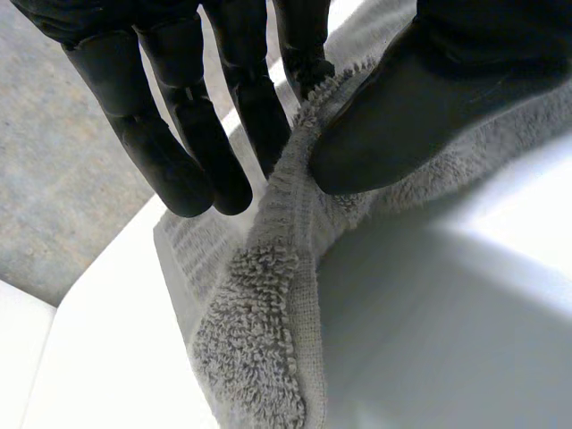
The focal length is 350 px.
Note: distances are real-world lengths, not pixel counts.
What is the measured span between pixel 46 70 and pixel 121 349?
0.421 metres

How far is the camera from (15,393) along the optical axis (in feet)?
1.298

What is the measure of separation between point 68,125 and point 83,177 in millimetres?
81

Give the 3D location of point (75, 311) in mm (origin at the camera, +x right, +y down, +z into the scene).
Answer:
(-303, 135, 499)

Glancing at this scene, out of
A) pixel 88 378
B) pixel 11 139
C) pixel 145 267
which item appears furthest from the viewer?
pixel 11 139

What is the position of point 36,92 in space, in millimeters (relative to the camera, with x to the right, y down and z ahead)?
(-362, -181, 503)

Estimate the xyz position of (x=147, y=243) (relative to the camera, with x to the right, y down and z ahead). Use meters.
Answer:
(-0.189, 0.035, 0.477)

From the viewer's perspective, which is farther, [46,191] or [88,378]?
[46,191]

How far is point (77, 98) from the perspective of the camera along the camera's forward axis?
0.526m

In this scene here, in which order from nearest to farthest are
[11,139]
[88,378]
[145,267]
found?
[88,378]
[145,267]
[11,139]

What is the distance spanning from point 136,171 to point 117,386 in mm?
382

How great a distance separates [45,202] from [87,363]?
302 millimetres

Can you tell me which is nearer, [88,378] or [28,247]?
[88,378]

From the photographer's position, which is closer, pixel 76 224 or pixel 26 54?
pixel 26 54

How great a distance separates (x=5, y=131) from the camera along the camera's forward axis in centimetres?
50.0

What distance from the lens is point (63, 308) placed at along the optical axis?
54.4 centimetres

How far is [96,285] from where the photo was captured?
1.667 ft

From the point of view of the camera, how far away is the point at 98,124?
1.797ft

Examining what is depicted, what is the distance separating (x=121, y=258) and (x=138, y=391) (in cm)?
27.8

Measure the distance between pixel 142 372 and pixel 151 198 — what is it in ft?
1.243

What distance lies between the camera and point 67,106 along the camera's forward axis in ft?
1.718

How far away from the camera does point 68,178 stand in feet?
1.801

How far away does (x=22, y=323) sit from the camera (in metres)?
0.491
